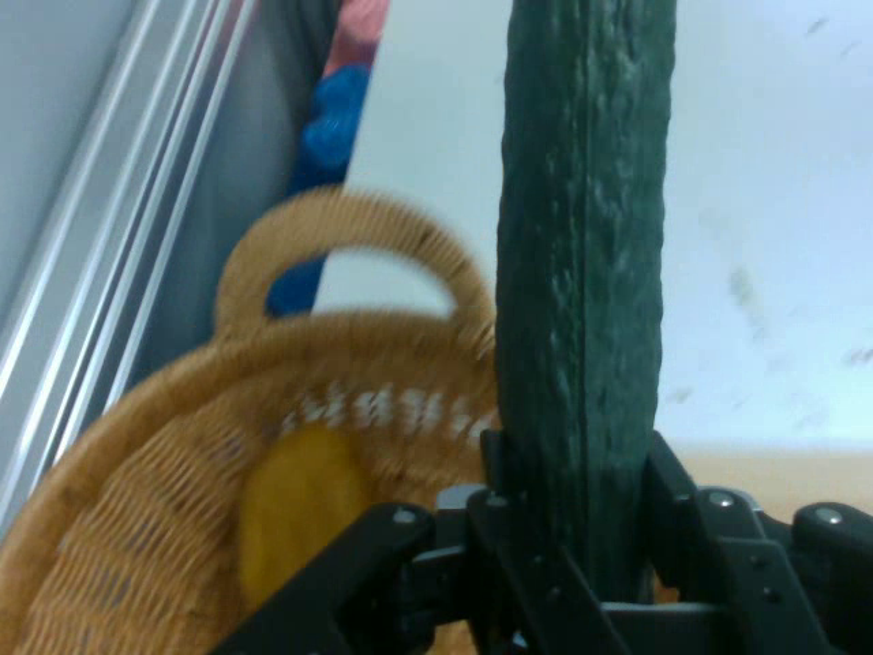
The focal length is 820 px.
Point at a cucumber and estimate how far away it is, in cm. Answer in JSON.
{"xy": [585, 272], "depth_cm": 13.8}
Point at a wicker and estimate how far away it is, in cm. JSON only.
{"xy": [124, 547], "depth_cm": 33.8}
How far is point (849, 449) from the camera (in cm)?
36.2
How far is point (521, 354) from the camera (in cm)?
14.6
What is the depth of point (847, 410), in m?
0.369
